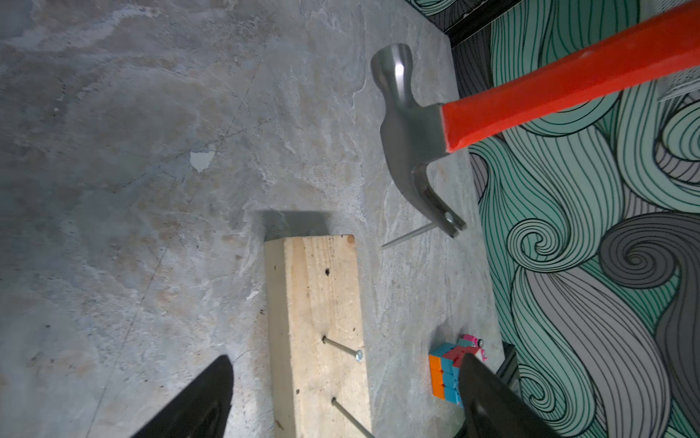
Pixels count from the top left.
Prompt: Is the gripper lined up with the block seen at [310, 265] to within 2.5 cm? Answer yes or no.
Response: No

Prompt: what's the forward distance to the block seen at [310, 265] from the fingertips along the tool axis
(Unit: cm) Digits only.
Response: 10.6

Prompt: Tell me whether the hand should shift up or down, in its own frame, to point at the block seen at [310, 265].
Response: down

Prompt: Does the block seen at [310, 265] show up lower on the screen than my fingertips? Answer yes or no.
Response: No

